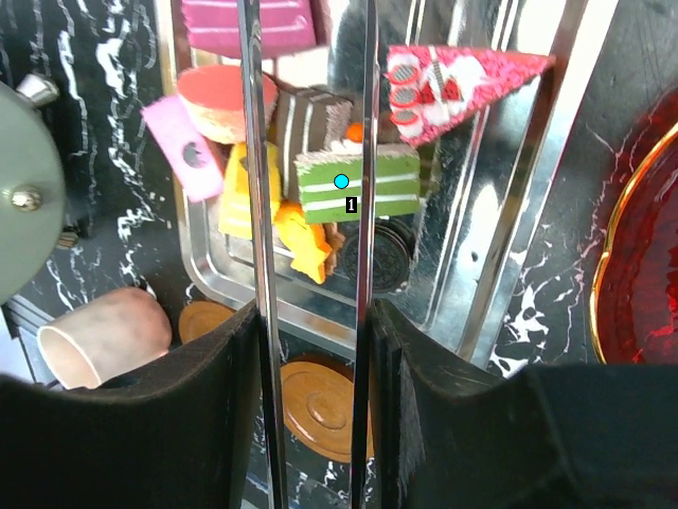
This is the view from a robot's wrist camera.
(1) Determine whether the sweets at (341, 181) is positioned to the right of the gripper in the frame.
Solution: yep
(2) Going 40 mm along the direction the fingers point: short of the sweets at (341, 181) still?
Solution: yep
